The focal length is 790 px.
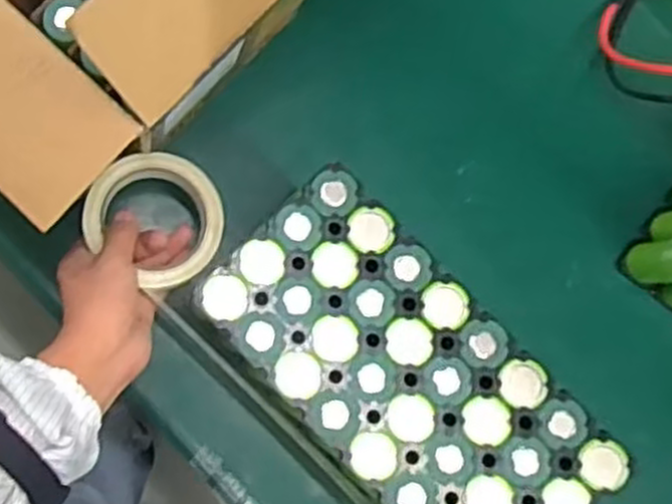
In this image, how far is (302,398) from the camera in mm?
532

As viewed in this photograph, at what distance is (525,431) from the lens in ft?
1.834

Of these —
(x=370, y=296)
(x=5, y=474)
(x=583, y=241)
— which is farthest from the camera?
(x=583, y=241)

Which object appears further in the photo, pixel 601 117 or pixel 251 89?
pixel 601 117

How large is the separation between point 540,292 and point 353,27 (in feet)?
0.869

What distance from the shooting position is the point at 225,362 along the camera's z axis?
59.1 cm

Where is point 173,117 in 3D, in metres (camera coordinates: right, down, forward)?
(-0.114, -0.095, 0.547)

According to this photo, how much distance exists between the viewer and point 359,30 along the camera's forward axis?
2.231 ft

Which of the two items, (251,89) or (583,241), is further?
(583,241)

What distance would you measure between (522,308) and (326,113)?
0.223 meters

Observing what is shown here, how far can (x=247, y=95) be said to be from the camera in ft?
2.150

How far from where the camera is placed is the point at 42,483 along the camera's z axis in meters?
0.460

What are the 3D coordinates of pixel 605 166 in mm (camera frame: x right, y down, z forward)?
(214, -74, 731)

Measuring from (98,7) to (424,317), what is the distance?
11.40 inches

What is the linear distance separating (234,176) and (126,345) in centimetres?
20.1

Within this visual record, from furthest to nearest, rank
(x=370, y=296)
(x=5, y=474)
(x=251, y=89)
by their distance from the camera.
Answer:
(x=251, y=89)
(x=370, y=296)
(x=5, y=474)

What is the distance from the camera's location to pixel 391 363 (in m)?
0.547

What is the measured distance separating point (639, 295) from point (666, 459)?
128mm

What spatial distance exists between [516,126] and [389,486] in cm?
33.3

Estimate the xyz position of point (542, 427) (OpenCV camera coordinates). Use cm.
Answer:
(12.3, 10.9, 56.3)

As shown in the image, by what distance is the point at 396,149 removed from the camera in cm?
69.5

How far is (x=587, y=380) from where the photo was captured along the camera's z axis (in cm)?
71.6
